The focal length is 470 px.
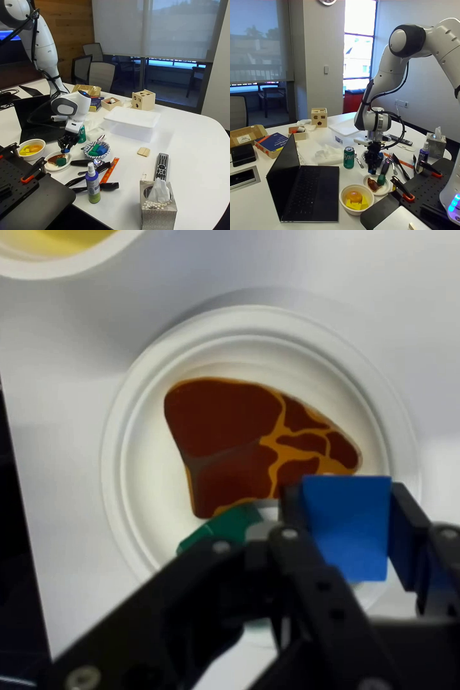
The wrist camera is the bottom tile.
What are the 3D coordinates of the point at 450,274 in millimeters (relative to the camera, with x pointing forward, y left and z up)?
(184, -89, 75)

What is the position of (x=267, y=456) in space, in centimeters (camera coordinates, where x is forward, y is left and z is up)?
(20.6, -1.7, 0.2)

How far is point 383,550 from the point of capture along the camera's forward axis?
0.153 m

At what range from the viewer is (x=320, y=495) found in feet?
0.505

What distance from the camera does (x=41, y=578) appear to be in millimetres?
274

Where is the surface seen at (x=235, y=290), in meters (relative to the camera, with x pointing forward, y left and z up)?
(0.216, -0.003, 0.078)

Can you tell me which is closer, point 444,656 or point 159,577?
point 444,656

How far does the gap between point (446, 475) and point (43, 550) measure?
0.216 metres

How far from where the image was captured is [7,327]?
26.5cm

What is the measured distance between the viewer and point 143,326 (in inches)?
9.23

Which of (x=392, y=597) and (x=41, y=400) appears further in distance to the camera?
(x=41, y=400)

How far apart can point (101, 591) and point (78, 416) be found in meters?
0.096

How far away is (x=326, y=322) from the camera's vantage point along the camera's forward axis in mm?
203

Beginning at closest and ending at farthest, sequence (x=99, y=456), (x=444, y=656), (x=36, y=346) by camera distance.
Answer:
(x=444, y=656) → (x=99, y=456) → (x=36, y=346)

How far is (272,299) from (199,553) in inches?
5.37

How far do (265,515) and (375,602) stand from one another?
0.063m

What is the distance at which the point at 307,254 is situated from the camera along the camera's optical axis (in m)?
0.203

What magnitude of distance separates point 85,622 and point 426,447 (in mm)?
203

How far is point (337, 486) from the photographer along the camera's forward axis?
0.154 metres

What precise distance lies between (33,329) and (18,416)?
49 mm

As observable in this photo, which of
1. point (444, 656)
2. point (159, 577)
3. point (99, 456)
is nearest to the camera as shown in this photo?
point (444, 656)

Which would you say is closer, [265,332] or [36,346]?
[265,332]

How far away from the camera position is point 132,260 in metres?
0.233
